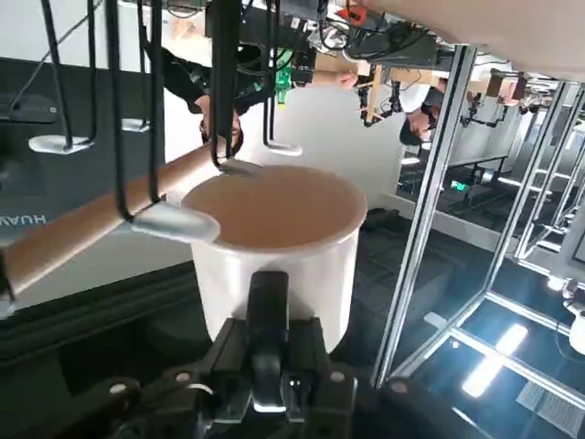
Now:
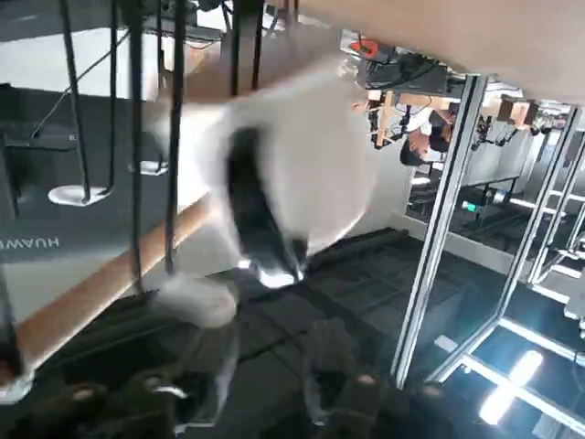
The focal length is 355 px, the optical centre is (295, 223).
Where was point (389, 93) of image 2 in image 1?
[379, 69]
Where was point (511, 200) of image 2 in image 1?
[499, 179]
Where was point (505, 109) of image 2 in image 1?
[494, 84]
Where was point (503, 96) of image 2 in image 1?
[492, 70]
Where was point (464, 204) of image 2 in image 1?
[453, 184]
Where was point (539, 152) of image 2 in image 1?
[527, 131]
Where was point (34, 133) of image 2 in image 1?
[13, 105]
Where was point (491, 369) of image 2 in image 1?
[478, 340]
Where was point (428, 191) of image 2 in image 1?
[417, 171]
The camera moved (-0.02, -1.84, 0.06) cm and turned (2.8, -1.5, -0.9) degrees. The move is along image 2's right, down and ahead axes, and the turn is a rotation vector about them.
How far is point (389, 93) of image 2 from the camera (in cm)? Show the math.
In image 1: (379, 69)
Lens distortion: small
With the camera's turn undone = (379, 69) rotated by (-2.8, 1.5, 0.9) degrees = (389, 90)
Disparity in y = 90 - 93 = -3 px, too small to triangulate
Estimated depth ≈ 159.1 cm
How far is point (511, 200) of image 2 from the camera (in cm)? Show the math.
In image 1: (499, 179)
Lens distortion: small
With the camera's turn undone = (499, 179) rotated by (-2.8, 1.5, 0.9) degrees = (511, 199)
Disparity in y = 199 - 200 = -1 px, too small to triangulate
Estimated depth ≈ 753.1 cm
